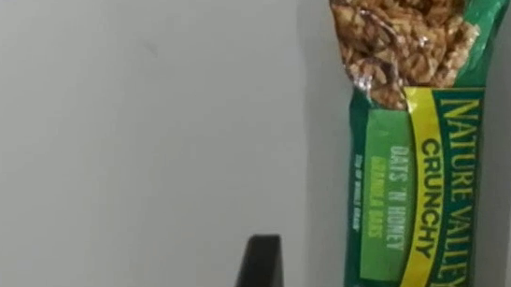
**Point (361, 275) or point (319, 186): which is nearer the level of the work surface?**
Point (319, 186)

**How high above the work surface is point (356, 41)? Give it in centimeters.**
About 2 centimeters

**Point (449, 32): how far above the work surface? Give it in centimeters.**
About 2 centimeters

